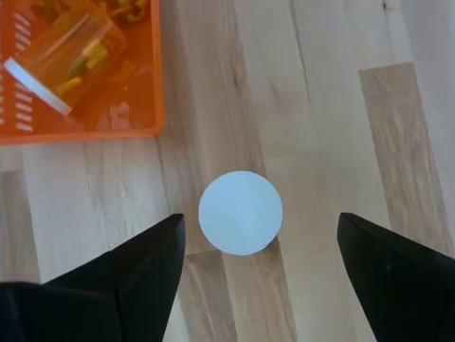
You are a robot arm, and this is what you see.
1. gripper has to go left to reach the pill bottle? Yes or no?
Yes.
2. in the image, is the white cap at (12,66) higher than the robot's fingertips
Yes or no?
Yes.
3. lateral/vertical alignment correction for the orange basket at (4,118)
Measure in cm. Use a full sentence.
Aligning the claw with the orange basket in the gripper's frame takes 16.0 centimetres to the left and 2.2 centimetres up.
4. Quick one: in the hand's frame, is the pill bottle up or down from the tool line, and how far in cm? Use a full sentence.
The TCP, moving up or down in the tool frame to center on the pill bottle, needs to go 5.4 centimetres up.
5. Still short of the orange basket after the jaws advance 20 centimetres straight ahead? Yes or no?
No.
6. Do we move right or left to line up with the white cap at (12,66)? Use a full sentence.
In the photo, the white cap at (12,66) is found to the left of the gripper.
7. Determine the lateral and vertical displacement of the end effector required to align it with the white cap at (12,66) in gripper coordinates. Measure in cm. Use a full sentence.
Aligning the claw with the white cap at (12,66) in the gripper frame takes 14.7 centimetres to the left and 5.3 centimetres up.
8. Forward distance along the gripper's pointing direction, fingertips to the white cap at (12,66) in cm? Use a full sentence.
Only counting the approach direction, the white cap at (12,66) is forward of the fingertip plane by 9.9 centimetres.
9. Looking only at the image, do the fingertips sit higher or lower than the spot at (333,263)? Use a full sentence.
The fingertips are higher in the image.
